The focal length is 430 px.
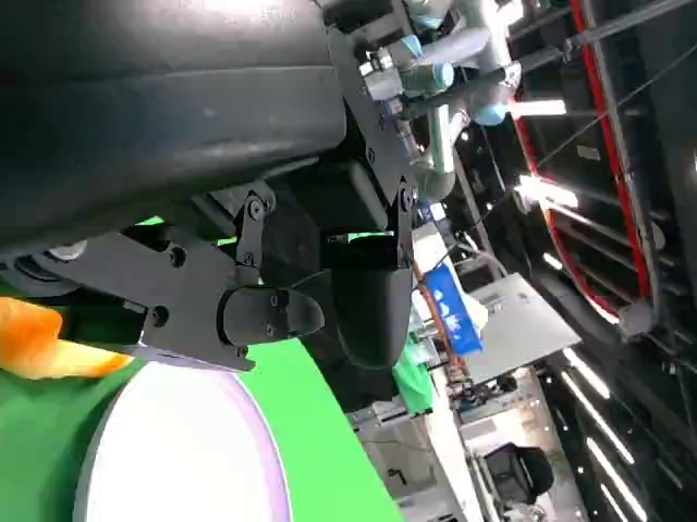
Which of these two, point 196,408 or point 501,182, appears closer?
point 196,408

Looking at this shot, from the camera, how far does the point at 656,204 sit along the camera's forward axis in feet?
13.72

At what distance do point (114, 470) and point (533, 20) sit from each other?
243.86 inches

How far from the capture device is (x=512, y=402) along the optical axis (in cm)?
558.6

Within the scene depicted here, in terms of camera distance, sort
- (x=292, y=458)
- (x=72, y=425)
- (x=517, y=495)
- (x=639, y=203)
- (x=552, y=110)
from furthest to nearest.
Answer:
(x=552, y=110) > (x=639, y=203) > (x=517, y=495) > (x=292, y=458) > (x=72, y=425)

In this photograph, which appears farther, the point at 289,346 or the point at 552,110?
the point at 552,110

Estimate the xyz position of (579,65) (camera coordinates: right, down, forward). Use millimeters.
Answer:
(2564, -2253, 4828)

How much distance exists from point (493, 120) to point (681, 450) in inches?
185.29

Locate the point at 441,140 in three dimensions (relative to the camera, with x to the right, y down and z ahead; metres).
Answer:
(0.299, -0.421, 1.473)

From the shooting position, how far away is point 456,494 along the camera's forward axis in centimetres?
111.8

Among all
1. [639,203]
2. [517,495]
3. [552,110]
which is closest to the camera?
[517,495]

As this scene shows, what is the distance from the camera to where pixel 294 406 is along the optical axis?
0.51m

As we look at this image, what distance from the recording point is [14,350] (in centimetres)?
19.0

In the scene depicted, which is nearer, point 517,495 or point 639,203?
point 517,495

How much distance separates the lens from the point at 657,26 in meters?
3.47

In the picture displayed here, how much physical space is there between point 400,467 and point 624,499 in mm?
3829

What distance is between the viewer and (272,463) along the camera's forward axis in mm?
352

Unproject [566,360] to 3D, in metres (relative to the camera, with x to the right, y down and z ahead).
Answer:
(2.734, 1.268, 5.493)

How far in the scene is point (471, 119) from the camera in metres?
1.78

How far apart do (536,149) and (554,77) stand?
0.94 metres

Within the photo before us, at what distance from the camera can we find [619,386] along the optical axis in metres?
5.34

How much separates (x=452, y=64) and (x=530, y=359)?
1.09 meters

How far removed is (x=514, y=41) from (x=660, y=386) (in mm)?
4420
